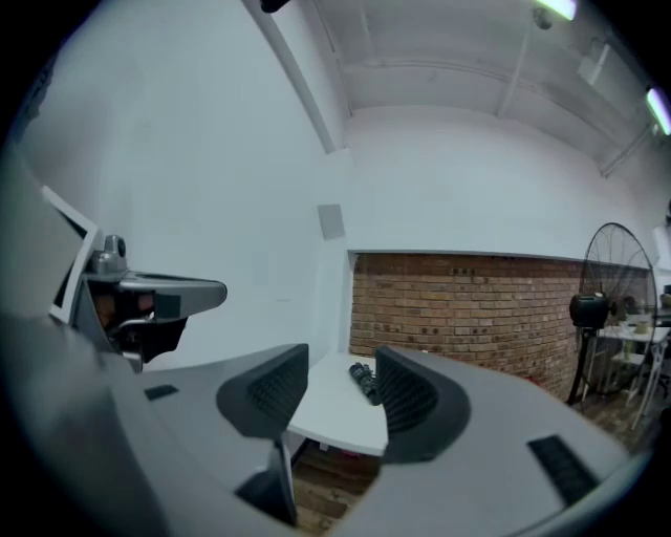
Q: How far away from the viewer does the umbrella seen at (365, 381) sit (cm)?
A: 49.7 centimeters or so.
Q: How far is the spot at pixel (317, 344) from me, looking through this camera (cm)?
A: It's 92.4 centimeters away.
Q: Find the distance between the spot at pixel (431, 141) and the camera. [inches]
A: Close to 42.1 inches.
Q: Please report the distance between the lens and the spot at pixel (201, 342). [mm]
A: Close to 305 millimeters.
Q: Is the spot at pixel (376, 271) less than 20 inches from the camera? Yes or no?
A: no
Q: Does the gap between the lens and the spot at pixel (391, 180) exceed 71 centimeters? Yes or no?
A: yes
